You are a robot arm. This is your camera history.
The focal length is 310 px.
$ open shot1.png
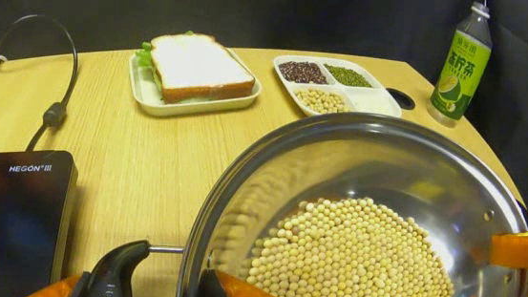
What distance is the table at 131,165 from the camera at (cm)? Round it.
24
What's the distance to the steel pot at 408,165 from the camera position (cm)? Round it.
24
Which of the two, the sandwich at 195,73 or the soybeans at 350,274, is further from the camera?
sandwich
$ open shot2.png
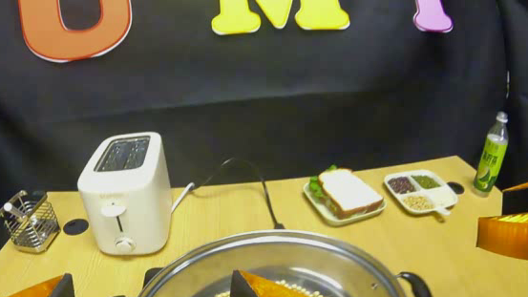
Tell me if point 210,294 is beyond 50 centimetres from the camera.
nope
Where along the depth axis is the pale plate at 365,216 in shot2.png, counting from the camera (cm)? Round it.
54
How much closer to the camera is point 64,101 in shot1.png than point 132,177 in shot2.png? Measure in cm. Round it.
11
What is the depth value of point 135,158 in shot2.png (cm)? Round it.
45
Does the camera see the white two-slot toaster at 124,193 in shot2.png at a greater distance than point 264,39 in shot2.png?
nope
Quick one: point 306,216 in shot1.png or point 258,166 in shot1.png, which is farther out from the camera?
point 306,216 in shot1.png
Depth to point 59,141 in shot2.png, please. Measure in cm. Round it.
58
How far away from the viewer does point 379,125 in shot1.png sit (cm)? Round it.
23
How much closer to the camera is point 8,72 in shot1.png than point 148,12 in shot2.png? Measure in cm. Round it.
22
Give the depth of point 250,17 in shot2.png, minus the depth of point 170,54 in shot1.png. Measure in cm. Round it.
27
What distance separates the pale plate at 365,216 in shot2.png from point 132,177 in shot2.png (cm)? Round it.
42
